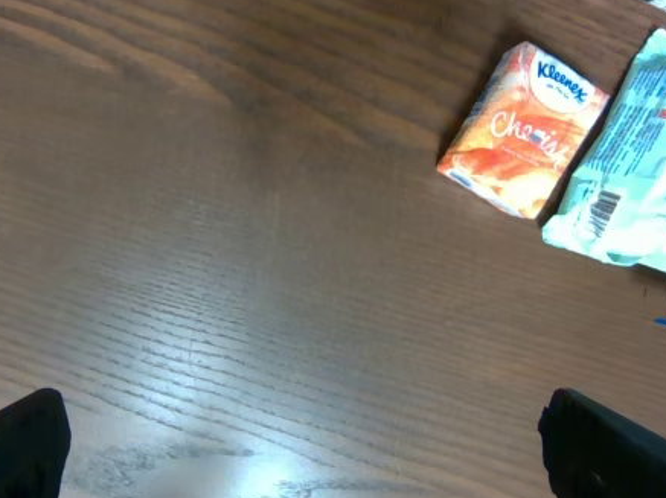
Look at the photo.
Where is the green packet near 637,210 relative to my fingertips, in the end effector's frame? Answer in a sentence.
Using the gripper's own axes, the move from the fingertips to the green packet near 637,210 is 0.168 m right, 0.021 m down and 0.156 m forward.
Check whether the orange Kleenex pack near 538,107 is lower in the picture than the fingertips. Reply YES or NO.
NO.
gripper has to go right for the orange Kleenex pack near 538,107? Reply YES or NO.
YES
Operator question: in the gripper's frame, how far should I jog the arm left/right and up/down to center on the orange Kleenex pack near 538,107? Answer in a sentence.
Move the gripper 0.117 m right and 0.026 m up.
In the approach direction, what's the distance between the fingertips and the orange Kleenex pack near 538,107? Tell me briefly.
Approximately 0.174 m.
